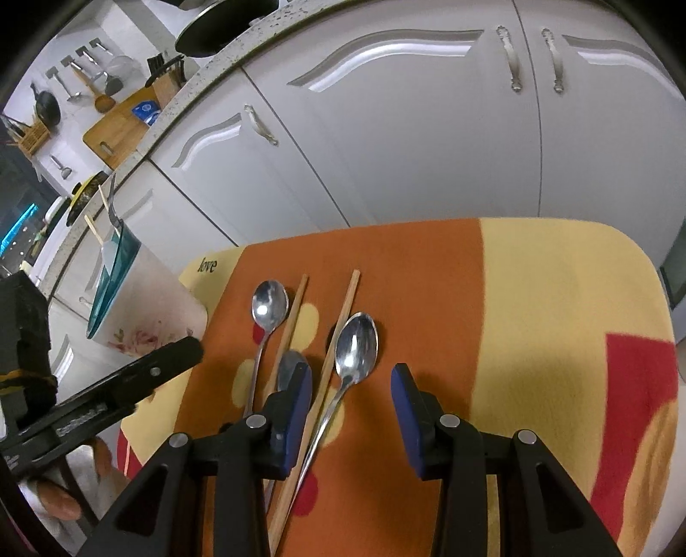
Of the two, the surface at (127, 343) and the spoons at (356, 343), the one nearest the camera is the spoons at (356, 343).
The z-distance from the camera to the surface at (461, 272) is 164 millimetres.
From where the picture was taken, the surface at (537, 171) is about 328 millimetres away.
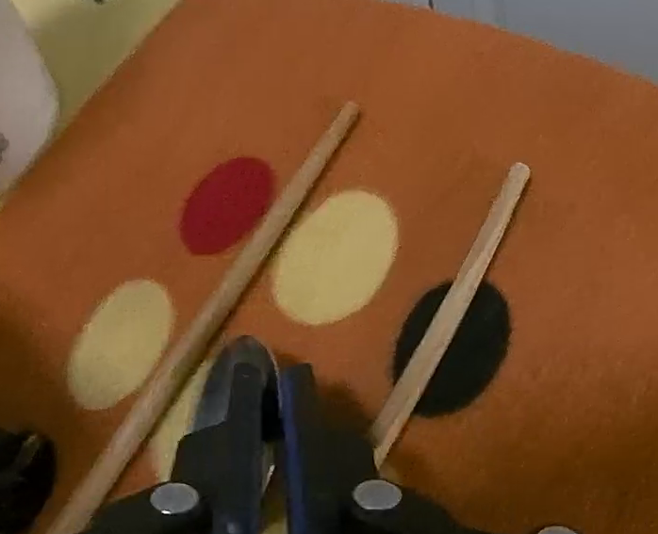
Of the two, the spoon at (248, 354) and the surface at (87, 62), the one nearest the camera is the spoon at (248, 354).
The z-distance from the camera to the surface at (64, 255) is 181 millimetres.
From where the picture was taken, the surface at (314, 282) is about 156 millimetres away.
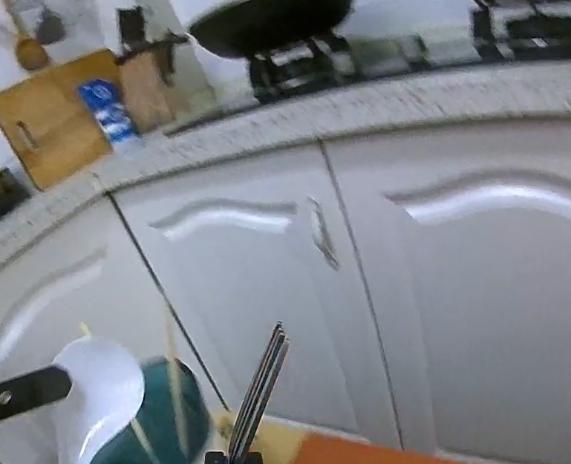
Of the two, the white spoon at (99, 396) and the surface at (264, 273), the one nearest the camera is the white spoon at (99, 396).
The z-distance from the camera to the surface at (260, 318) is 809 millimetres.
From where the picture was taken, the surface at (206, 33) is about 769 millimetres away.
